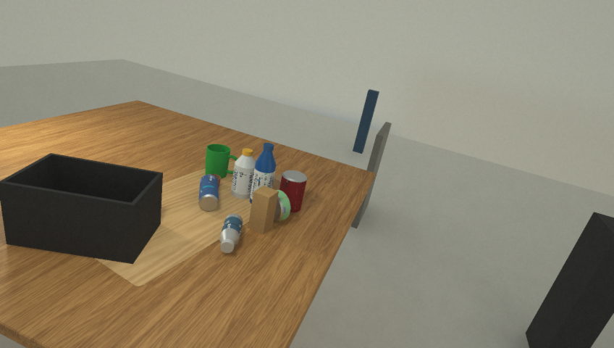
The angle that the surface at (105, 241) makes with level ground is 90°.
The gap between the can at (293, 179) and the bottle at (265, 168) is 2.2 centimeters.
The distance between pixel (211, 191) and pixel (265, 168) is 15.9 centimeters.
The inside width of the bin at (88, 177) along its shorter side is 14.5 centimeters.
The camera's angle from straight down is 67°.
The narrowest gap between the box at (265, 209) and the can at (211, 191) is 10.5 centimeters.
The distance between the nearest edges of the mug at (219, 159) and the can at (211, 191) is 7.6 centimeters.
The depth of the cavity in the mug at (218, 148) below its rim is 9.1 centimeters.
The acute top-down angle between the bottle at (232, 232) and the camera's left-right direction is 88°.
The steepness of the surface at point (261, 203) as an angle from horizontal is 90°.
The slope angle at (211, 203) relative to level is 90°.
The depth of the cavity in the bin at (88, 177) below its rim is 13.4 centimeters.
